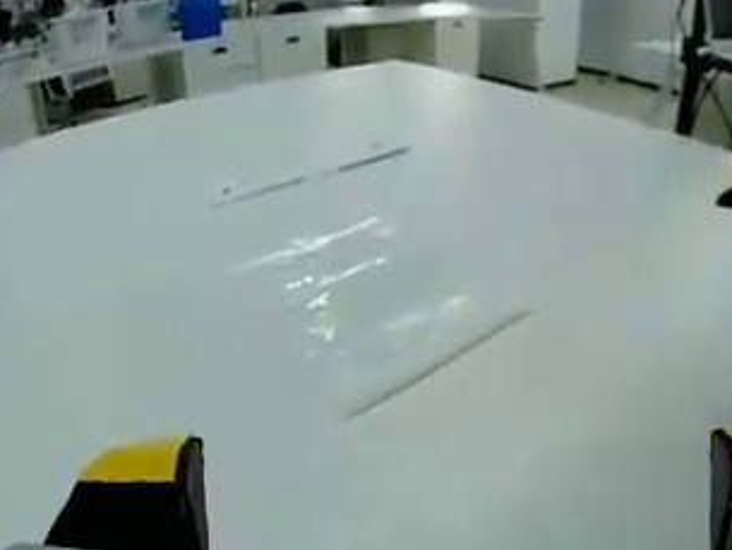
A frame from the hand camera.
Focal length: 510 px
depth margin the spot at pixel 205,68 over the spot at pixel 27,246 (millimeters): 1818
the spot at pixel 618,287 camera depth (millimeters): 405
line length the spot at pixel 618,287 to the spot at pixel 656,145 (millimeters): 454
